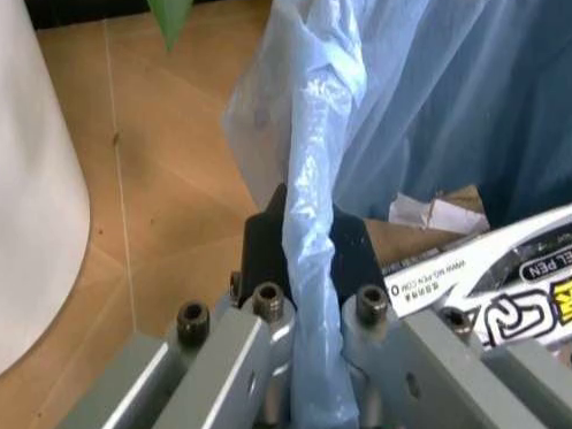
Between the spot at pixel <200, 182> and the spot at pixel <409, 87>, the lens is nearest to the spot at pixel <409, 87>.
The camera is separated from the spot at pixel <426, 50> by 7in.
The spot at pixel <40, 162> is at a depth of 15in.
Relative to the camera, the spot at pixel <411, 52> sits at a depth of 7in.
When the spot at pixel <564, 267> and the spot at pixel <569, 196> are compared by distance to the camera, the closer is the spot at pixel <564, 267>.
